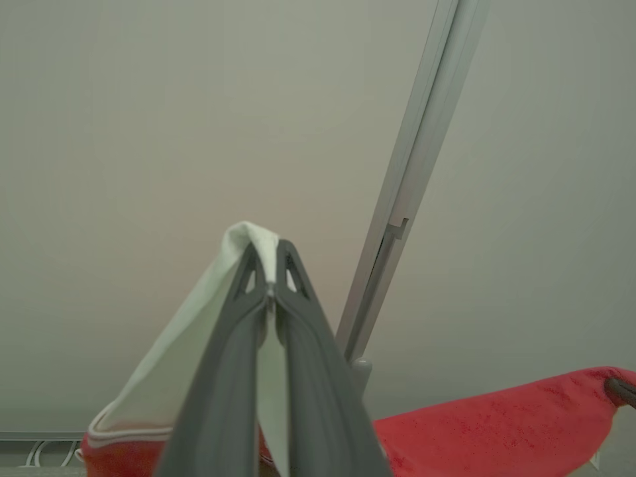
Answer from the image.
Which sits closer to the camera, the spot at [499, 323] or the spot at [211, 232], in this frame?
Answer:
spot at [211, 232]
Depth comparison between the spot at [50, 108] and the spot at [455, 199]: which is farther?
Answer:
spot at [455, 199]
How far is it from the spot at [211, 232] over to the spot at [18, 169]? Give it in mm. Just the number.
Answer:
235
